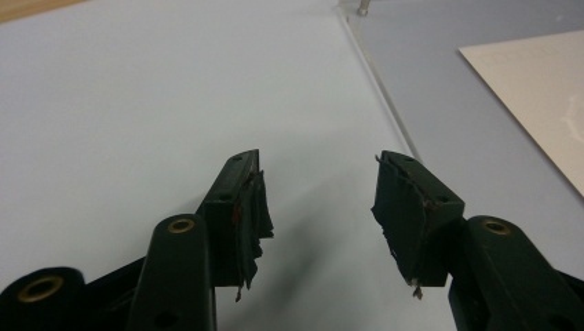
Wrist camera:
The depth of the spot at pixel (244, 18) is 21 centimetres.
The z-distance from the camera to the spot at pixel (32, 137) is 15 centimetres.
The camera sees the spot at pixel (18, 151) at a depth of 15 centimetres.
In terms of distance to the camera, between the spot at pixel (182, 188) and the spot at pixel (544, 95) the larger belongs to the spot at pixel (544, 95).
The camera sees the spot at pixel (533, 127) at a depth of 17 centimetres.
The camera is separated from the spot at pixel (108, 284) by 6 centimetres.
